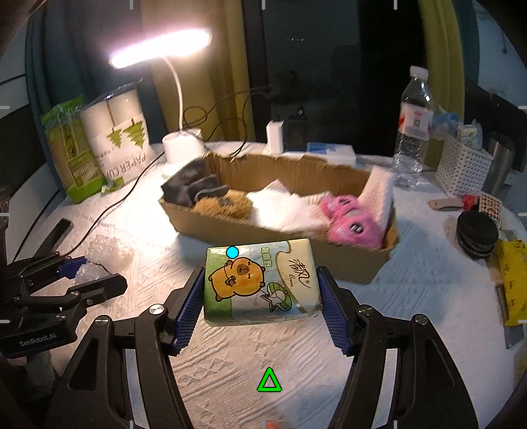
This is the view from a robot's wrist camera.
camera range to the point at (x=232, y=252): 0.117 m
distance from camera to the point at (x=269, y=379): 0.130 m
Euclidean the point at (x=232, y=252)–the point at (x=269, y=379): 0.120 m
